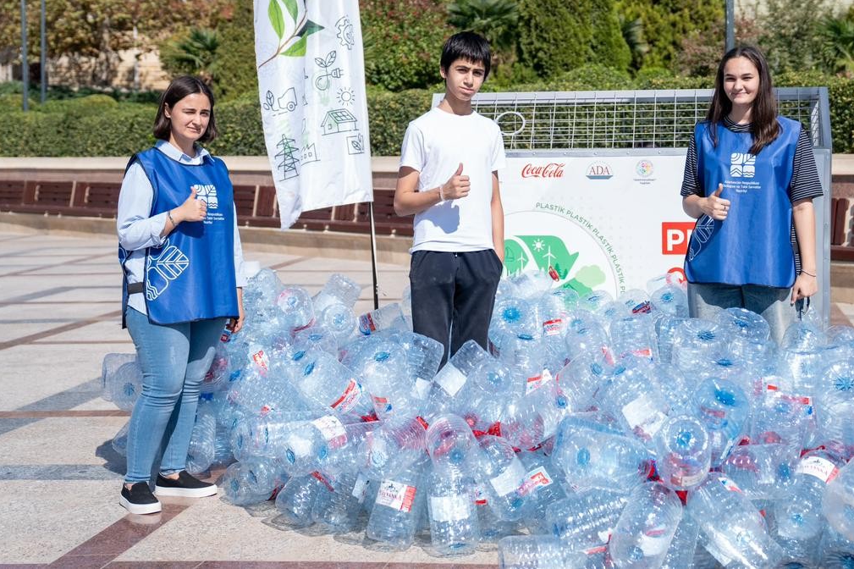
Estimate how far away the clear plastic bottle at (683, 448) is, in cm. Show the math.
Endpoints: (683, 415), (683, 490)
Physical size ≈ 24.9 cm
Size in the image = 490 - 415 = 75 px
Focal length ≈ 1030 px
Depth = focal length · physical size / size in the image = 1030 · 24.9 / 75 = 342.0 cm
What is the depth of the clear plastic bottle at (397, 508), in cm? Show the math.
Endpoints: (412, 467), (393, 549)
Physical size ≈ 31.3 cm
Size in the image = √((412 - 393)² + (549 - 467)²) = 84 px
Depth = focal length · physical size / size in the image = 1030 · 31.3 / 84 = 383.8 cm
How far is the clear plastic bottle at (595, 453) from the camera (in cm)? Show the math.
Endpoints: (550, 456), (649, 456)
Physical size ≈ 33.6 cm
Size in the image = 649 - 550 = 99 px
Depth = focal length · physical size / size in the image = 1030 · 33.6 / 99 = 349.6 cm
